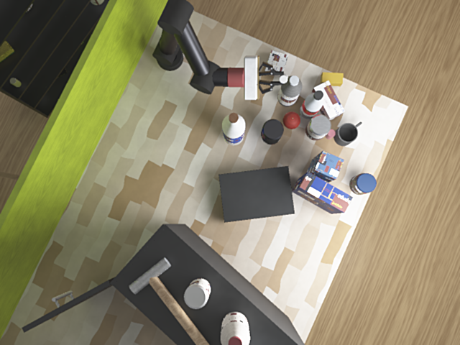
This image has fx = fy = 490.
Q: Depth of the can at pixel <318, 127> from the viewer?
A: Approximately 5.5 feet.
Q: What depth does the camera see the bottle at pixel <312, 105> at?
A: Approximately 5.3 feet.
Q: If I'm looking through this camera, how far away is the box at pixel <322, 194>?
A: Approximately 5.1 feet.
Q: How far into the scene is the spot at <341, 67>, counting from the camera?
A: Approximately 8.4 feet.
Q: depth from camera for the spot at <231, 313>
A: Approximately 4.0 feet.
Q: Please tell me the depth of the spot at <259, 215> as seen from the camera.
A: Approximately 5.6 feet.
